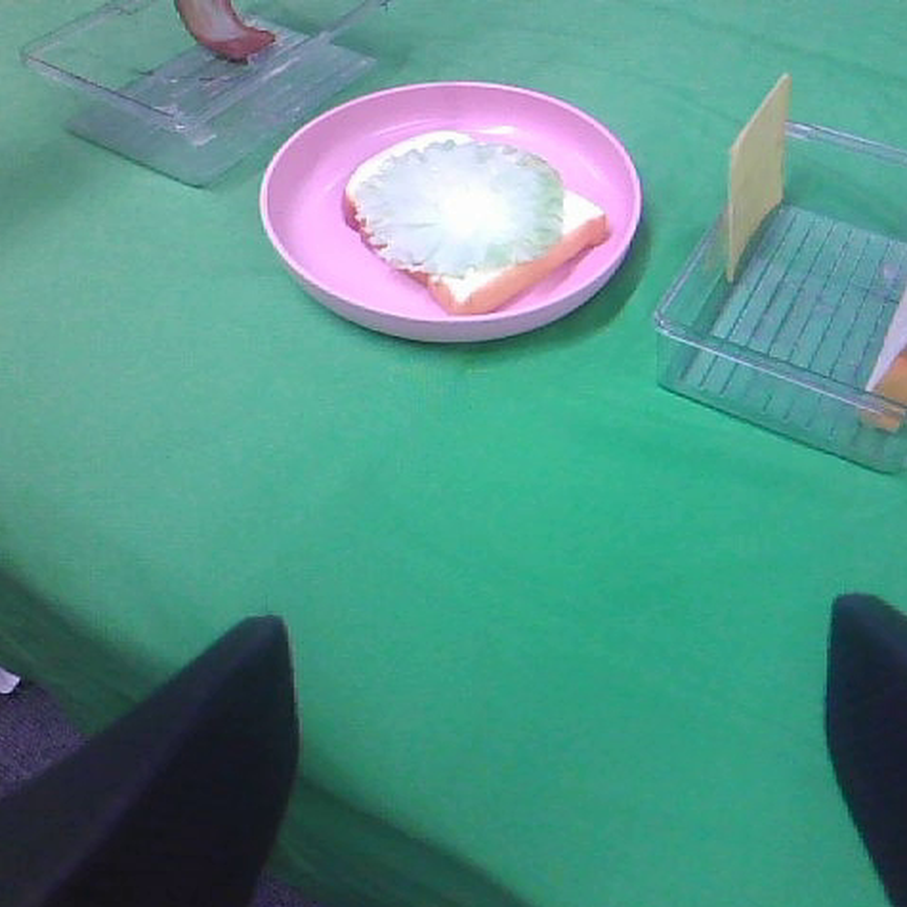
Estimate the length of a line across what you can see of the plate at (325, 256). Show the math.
Physical size ≈ 20.1 cm
Edges: (262, 211), (638, 211)
Size in pixels = 638 - 262 = 376 px
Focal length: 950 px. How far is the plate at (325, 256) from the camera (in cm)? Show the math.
Distance = focal length · physical size / size in pixels = 950 · 20.1 / 376 = 50.8 cm
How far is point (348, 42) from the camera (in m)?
0.672
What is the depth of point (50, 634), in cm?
42.8
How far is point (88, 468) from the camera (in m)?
0.429
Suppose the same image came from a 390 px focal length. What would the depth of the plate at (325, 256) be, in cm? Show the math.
Distance = focal length · physical size / size in pixels = 390 · 20.1 / 376 = 20.8 cm
